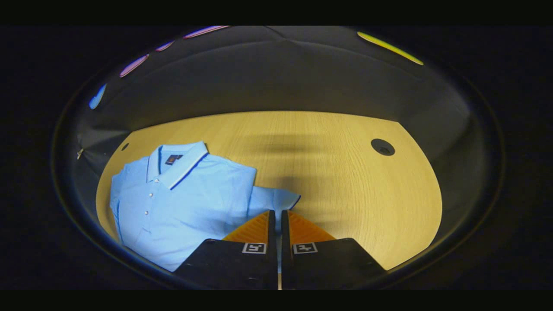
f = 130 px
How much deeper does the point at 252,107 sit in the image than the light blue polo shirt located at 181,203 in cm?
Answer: roughly 17.3 cm
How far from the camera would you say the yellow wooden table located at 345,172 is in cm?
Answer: roughly 18.8 cm
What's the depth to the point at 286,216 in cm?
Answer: roughly 12.6 cm
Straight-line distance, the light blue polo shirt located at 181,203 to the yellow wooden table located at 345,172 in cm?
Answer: roughly 26.2 cm
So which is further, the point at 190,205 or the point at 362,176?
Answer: the point at 362,176
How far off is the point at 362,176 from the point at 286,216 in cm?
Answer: roughly 15.0 cm
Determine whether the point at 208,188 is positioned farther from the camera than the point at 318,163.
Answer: no
